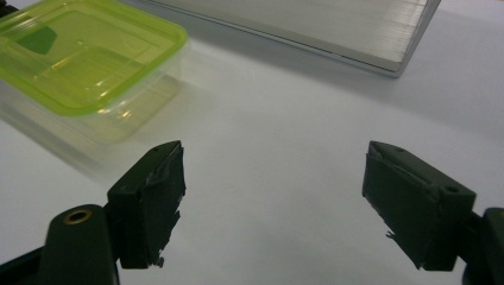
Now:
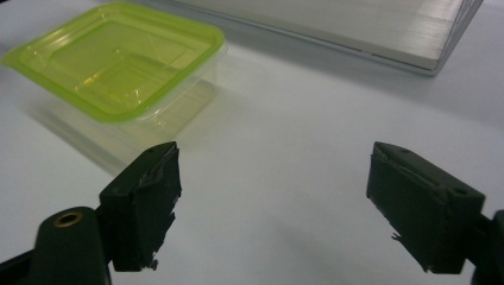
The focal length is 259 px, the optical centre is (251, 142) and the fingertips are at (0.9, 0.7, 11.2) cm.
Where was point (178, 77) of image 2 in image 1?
[143, 71]
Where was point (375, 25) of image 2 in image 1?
[344, 28]
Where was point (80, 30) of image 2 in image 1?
[39, 17]
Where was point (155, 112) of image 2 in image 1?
[117, 105]
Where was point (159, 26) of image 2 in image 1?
[123, 19]
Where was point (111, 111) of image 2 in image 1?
[71, 104]
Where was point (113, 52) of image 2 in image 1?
[75, 44]
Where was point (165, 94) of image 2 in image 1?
[127, 88]
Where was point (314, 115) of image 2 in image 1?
[285, 114]
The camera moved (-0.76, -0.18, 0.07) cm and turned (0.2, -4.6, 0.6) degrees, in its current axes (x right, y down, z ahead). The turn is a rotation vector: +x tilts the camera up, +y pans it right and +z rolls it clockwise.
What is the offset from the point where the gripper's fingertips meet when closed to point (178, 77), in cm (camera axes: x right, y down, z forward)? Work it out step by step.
Same point in image 1: (143, 71)
Lens distortion: small
Corrected for the turn = (143, 71) rotated by (-0.2, 4.6, -0.6) degrees = (166, 75)
Disparity in x = 166 − 178 = -12 px
Pixels from centre = 166 − 251 = -85 px
Depth = (focal length × move right − pixels from centre × move ahead) ÷ disparity = (259 × (-0.76) − (-85) × 0.07) ÷ (-12) = (-196.84 − (-5.95)) ÷ (-12) = -190.89 ÷ (-12) = 15.9 cm
Right of the camera = (x − centre x) × depth ÷ focal length = (178 − 251) × 15.9 ÷ 259 = -4.5 cm
Down from the camera = (y − centre y) × depth ÷ focal length = (77 − 142) × 15.9 ÷ 259 = -4.0 cm
From the fingertips = (right, down, depth) − fingertips = (-4.5, -4.0, 15.9) − (0.9, 0.7, 11.2) = (-5.4, -4.7, 4.7) cm
Between the fingers? no
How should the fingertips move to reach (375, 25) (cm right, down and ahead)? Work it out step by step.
Same point in image 1: (344, 28)
Lens distortion: small
Corrected for the turn = (344, 28) rotated by (-0.2, 4.6, -0.6) degrees = (367, 24)
Disparity in x = 367 − 375 = -8 px, too small to triangulate
Estimated depth ≈ 24.7 cm
Right of the camera = (x − centre x) × depth ÷ focal length = (375 − 251) × 24.7 ÷ 259 = 11.8 cm
Down from the camera = (y − centre y) × depth ÷ focal length = (25 − 142) × 24.7 ÷ 259 = -11.2 cm
From the fingertips = (right, down, depth) − fingertips = (11.8, -11.2, 24.7) − (0.9, 0.7, 11.2) = (10.9, -11.9, 13.5) cm
Between the fingers? no
